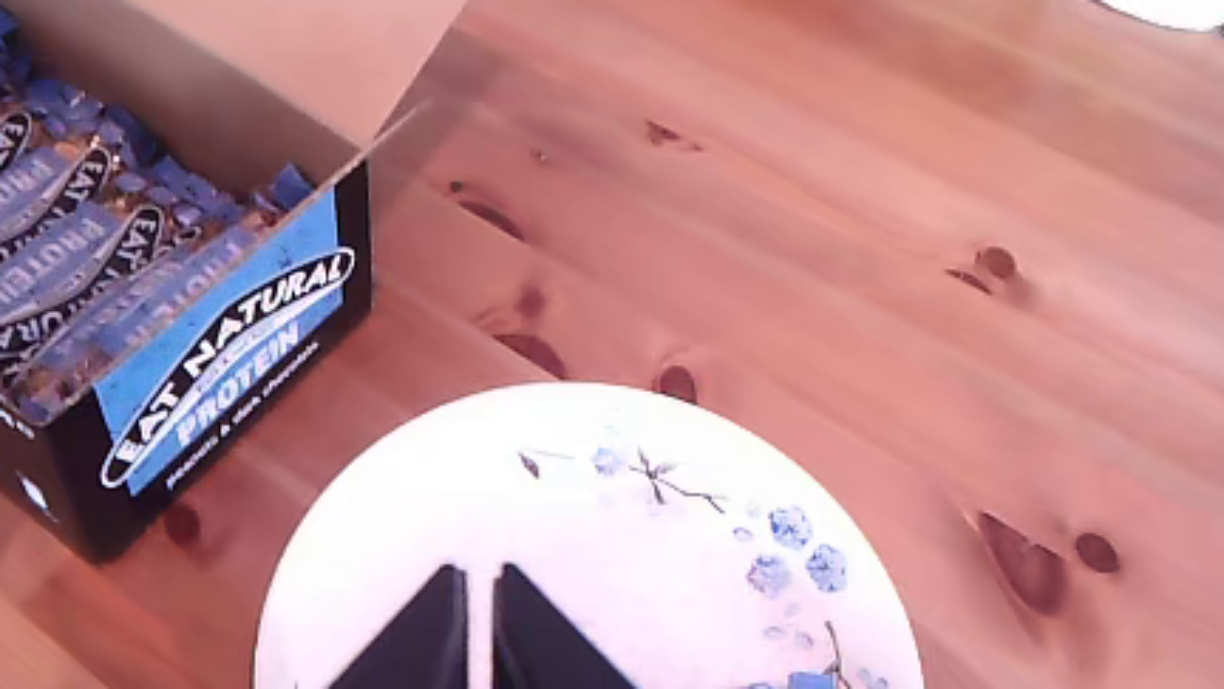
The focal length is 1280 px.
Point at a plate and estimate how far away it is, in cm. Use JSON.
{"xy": [695, 554], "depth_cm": 42.3}
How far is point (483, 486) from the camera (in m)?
0.430
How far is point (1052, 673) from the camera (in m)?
0.413
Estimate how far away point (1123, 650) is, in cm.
41.8
